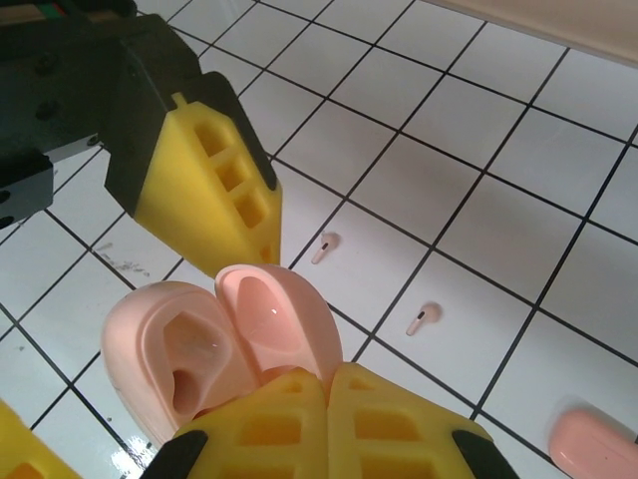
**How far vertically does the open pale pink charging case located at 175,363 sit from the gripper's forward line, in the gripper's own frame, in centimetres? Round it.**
up: 1

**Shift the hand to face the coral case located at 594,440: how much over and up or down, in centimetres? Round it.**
right: 19, then down: 17

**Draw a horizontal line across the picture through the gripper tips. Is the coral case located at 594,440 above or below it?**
below

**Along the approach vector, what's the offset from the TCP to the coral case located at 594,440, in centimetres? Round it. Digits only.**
11

